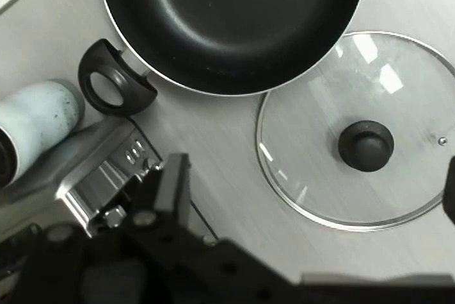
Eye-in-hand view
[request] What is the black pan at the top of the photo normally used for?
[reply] It is normally used for cooking food on a stove.
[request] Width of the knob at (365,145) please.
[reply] 6.0 centimetres
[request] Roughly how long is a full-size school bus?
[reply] About 11 to 14 metres
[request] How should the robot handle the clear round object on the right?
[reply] It should grip it by the black knob in the middle and set it down gently, since it may be made of glass.
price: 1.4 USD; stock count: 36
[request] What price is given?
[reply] The price given is 1.4 USD.
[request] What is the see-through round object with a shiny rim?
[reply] A pan lid
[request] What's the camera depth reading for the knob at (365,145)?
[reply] 51.8 centimetres
